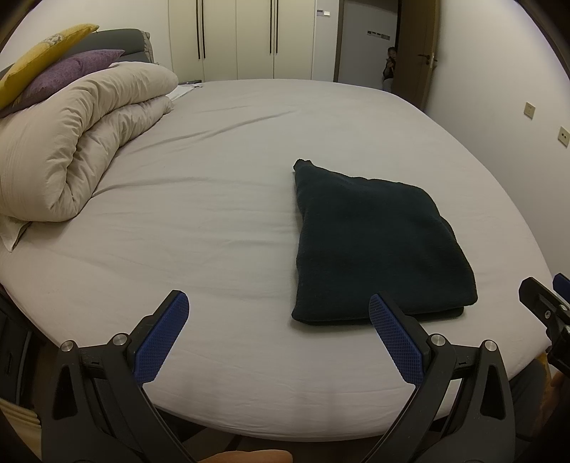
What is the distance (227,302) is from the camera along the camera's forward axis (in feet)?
0.793

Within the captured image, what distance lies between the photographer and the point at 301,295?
0.219 metres

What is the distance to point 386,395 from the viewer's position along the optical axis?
156 mm

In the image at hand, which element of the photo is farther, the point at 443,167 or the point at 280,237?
the point at 443,167

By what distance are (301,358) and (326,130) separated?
596 mm

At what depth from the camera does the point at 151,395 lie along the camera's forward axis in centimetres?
15.6

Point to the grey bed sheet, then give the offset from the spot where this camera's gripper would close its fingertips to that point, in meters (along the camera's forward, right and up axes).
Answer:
[213,220], offset (0.205, -0.097, 0.049)

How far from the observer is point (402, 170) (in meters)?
0.444

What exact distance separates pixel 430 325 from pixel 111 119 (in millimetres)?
870

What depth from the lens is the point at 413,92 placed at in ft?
5.999

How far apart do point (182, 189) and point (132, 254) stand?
0.541 ft

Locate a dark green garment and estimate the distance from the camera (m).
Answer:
[377,243], 0.245 m

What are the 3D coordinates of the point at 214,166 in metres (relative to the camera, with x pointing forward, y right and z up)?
(0.451, -0.133, 0.136)

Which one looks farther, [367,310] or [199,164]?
[199,164]

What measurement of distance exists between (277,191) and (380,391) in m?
0.338

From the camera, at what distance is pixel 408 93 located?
76.06 inches

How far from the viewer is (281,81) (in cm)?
125.5

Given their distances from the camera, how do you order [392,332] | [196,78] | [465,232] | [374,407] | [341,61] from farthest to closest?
[341,61] > [196,78] > [465,232] > [374,407] > [392,332]

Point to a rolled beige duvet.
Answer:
(81, 145)

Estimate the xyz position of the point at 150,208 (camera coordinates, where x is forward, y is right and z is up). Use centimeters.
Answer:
(36.3, -23.5, 3.9)
